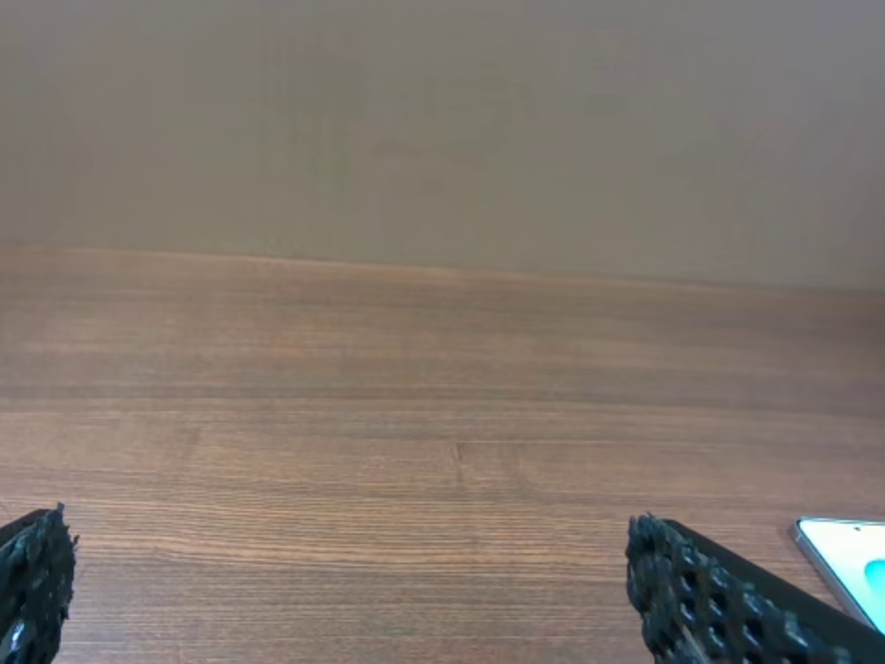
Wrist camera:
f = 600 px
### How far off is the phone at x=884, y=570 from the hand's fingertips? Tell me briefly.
Something like 361 mm.

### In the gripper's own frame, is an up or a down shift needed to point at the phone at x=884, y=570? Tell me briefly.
Move down.

